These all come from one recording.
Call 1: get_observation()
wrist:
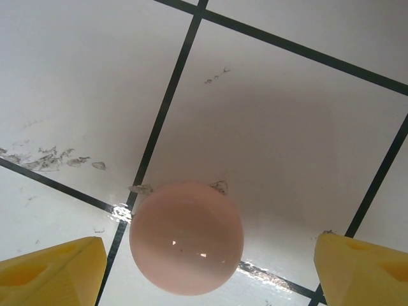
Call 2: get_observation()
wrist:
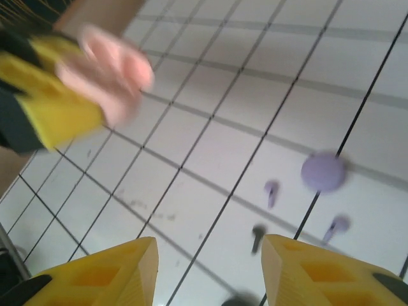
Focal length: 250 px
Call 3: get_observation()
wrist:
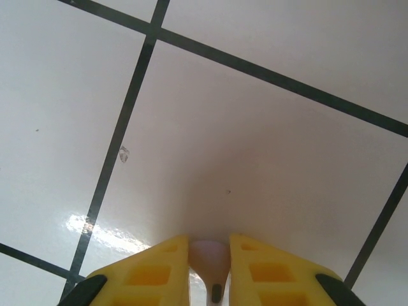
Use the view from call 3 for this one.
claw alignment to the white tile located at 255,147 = 0.6in to the right, 1.4in up
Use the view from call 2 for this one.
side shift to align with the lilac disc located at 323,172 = 5.4in to the right
